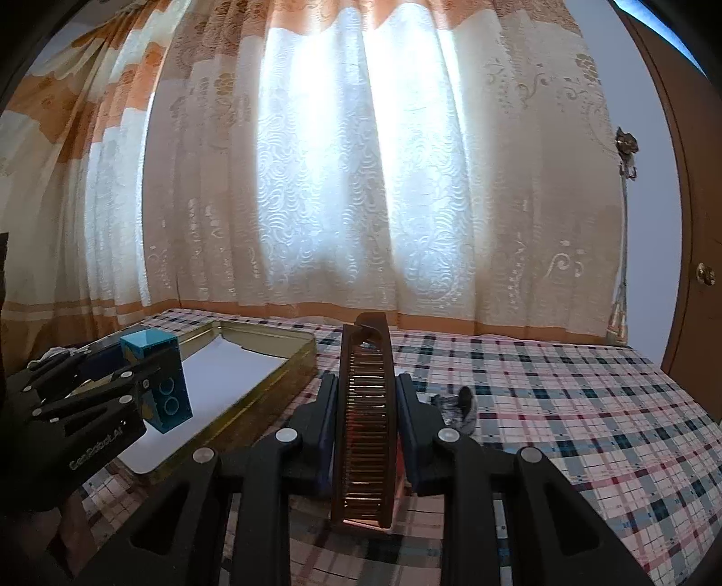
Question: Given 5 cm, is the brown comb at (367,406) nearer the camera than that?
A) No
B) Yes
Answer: A

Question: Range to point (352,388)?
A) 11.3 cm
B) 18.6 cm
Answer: A

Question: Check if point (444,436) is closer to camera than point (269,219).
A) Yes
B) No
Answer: A

